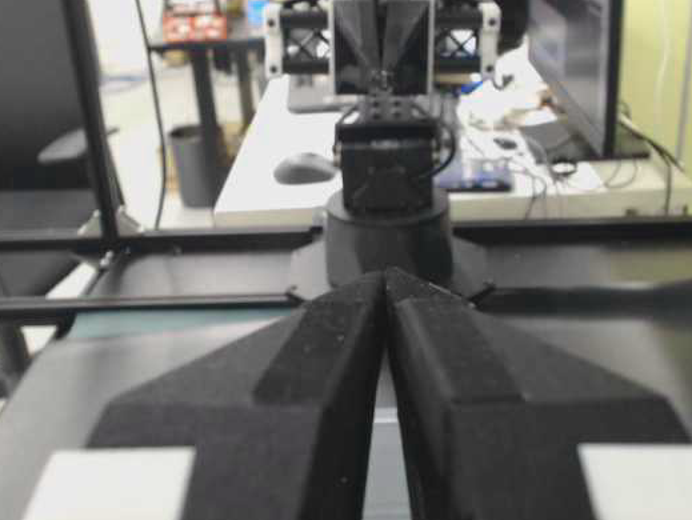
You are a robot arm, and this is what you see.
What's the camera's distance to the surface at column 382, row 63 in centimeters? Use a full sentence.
Along the camera's viewing axis, the surface at column 382, row 63 is 58.3 cm out.
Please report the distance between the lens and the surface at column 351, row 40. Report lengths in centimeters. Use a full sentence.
The scene depth at the surface at column 351, row 40 is 57.1 cm.
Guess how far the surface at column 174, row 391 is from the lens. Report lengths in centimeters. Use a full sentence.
From the lens, the surface at column 174, row 391 is about 9.2 cm away.
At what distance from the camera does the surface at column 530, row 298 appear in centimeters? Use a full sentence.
The surface at column 530, row 298 is at a depth of 77.9 cm.
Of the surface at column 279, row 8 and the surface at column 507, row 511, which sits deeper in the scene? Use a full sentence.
In this photo, of the surface at column 279, row 8 and the surface at column 507, row 511, the more distant one is the surface at column 279, row 8.
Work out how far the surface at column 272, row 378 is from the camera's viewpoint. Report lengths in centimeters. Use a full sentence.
The distance between the lens and the surface at column 272, row 378 is 9.8 cm.
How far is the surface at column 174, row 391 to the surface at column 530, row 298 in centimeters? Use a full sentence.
The surface at column 174, row 391 and the surface at column 530, row 298 sit about 71.2 cm from each other.
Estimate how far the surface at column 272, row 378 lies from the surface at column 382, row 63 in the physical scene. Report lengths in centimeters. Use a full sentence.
Measured in 3D, the distance from the surface at column 382, row 63 to the surface at column 272, row 378 is 50.8 cm.
